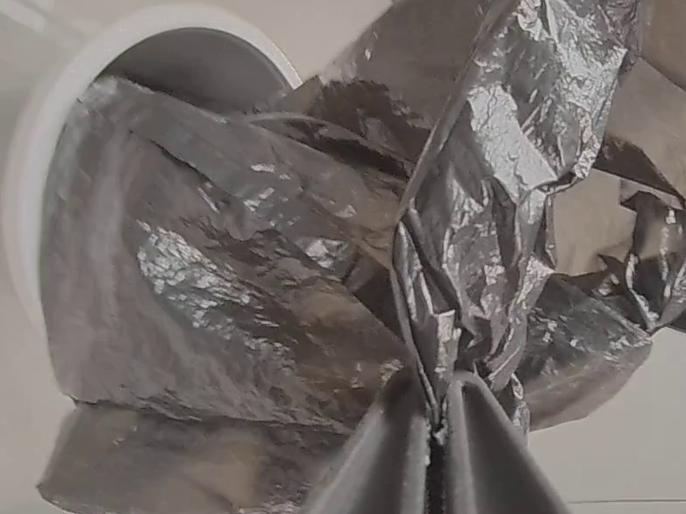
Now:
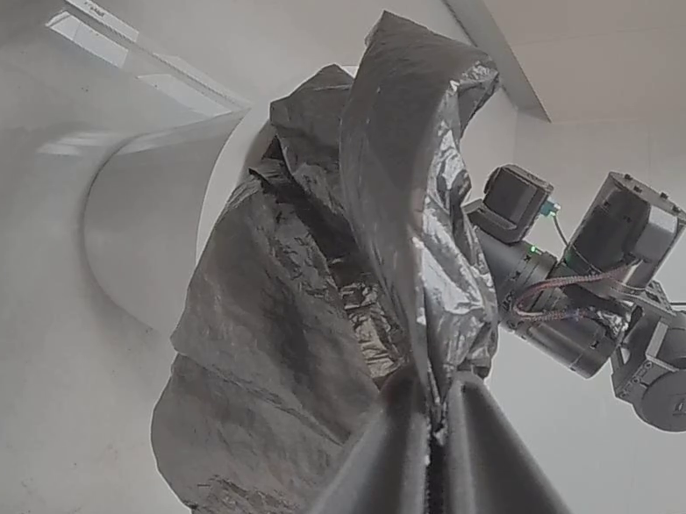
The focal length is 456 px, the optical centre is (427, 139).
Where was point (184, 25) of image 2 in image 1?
out of view
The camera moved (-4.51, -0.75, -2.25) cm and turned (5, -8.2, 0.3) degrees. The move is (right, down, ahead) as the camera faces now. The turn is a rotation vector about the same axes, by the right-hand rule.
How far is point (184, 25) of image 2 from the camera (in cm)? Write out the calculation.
In image 1: out of view, so can't triangulate
Depth: about 42.4 cm
